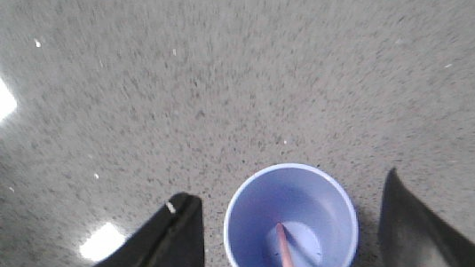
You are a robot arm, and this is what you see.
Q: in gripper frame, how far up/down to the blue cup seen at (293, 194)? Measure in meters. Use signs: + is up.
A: -0.097
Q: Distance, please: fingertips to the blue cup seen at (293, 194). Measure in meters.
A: 0.193
